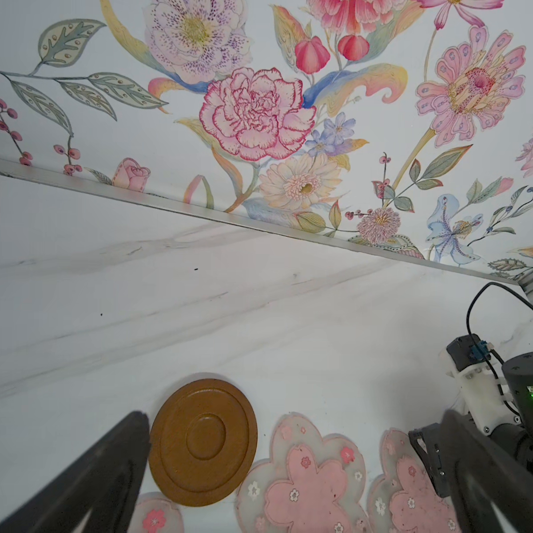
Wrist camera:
Prompt: TCP to the pink flower coaster near column 303, row 489, side/vertical/depth components?
Response: Right: 0.012m, down: 0.266m, forward: 0.124m

Prompt: What is the depth gap between the gripper fingertips and the brown disc near column 205, row 424, along the approach direction only?
Response: Around 0.151m

Prompt: side-to-side offset of the brown disc near column 205, row 424 from fingertips
Response: Left: 0.092m

